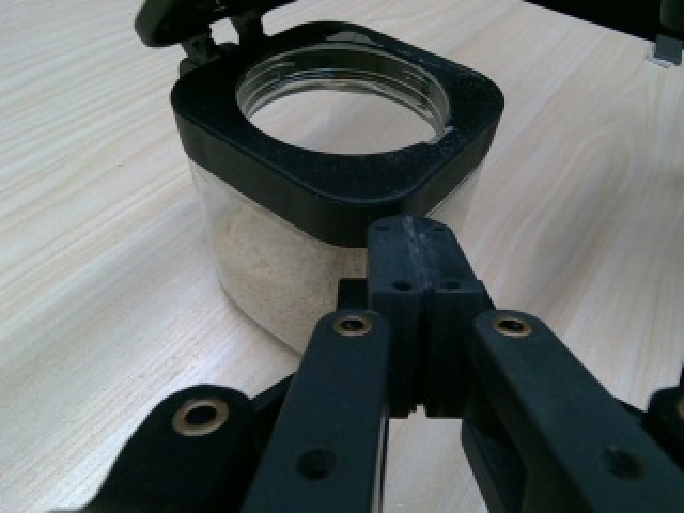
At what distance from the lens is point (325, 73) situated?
14.8 centimetres

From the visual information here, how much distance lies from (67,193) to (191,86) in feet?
0.408

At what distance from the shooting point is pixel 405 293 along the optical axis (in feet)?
0.255

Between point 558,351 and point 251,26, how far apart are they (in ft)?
0.435

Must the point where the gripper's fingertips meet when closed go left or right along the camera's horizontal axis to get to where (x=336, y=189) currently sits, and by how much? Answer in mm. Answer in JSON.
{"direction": "left", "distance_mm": 19}

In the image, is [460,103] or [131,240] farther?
[131,240]

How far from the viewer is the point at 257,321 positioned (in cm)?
16.5

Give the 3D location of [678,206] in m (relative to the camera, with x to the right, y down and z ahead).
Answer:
(0.176, -0.026, 0.230)

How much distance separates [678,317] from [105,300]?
22.8cm

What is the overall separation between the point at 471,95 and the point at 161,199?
5.83 inches

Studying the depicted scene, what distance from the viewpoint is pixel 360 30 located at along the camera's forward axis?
0.488ft

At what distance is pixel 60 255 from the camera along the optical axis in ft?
0.629

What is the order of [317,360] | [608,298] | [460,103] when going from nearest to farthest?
1. [317,360]
2. [460,103]
3. [608,298]

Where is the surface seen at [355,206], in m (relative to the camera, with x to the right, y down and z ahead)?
(0.003, -0.011, 0.099)

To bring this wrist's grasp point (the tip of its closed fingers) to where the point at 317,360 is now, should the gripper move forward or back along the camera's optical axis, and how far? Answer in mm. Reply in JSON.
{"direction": "back", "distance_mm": 45}

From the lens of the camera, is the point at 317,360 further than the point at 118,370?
No

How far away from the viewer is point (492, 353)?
0.067 metres

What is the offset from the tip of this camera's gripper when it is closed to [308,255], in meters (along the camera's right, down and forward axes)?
(-0.025, -0.002, 0.002)

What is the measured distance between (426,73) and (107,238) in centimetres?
14.5

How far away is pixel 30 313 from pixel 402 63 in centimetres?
15.6

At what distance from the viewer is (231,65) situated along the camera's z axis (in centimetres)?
13.3

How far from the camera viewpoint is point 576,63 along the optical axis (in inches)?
13.01

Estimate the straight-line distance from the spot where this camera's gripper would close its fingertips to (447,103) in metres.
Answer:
0.048

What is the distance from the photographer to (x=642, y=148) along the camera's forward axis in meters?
0.263

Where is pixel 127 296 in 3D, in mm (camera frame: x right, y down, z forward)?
(-80, 15, 180)

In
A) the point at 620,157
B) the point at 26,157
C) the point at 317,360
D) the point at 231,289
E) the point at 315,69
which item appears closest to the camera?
the point at 317,360

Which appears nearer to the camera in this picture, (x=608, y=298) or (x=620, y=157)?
(x=608, y=298)
